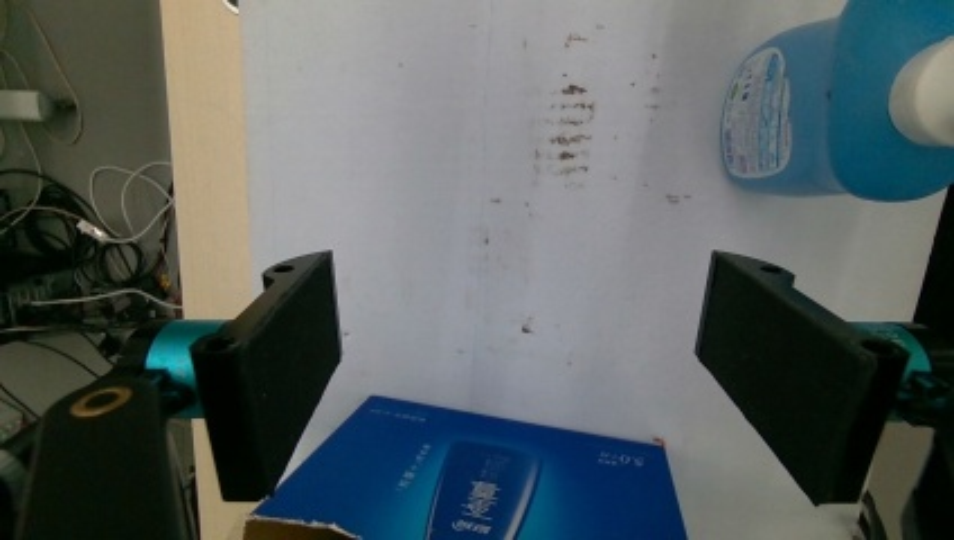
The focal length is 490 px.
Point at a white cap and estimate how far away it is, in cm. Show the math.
Location: (923, 91)
Endpoints: (921, 52), (921, 142)
Apparent size = 142 - 52 = 90 px
Physical size ≈ 2.7 cm
Depth = focal length × physical size / apparent size = 490 × 2.7 / 90 = 14.7 cm
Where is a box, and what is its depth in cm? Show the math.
Location: (426, 473)
Endpoints: (300, 467), (667, 467)
Apparent size = 667 - 300 = 367 px
Physical size ≈ 25.6 cm
Depth = focal length × physical size / apparent size = 490 × 25.6 / 367 = 34.2 cm
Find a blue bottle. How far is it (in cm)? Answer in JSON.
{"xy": [840, 106], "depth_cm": 17.3}
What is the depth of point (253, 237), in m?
0.421
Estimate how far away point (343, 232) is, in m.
0.402
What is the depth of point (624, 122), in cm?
33.9
